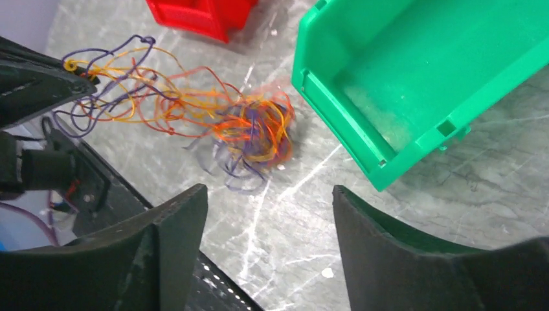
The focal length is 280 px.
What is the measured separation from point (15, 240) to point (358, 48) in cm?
71.3

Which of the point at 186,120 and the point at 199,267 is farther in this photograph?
the point at 186,120

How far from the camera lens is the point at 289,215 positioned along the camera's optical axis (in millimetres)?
272

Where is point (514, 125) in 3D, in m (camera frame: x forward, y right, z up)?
(0.195, 0.165, 0.020)

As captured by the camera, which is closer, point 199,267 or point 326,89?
point 326,89

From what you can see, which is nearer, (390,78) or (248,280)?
(390,78)

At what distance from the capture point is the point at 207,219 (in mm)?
322

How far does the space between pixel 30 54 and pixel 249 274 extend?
26.9 cm

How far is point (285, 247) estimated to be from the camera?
0.272m

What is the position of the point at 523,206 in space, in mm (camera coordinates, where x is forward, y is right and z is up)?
(189, 166, -35)

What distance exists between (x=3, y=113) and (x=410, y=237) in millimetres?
299

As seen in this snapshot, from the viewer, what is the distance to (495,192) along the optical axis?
19.7cm

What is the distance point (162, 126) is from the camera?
14.61 inches

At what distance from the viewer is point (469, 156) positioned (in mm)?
206

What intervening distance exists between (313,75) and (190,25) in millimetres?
174

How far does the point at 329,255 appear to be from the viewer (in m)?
0.251

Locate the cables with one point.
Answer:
(249, 126)

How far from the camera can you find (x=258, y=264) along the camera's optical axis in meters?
0.285
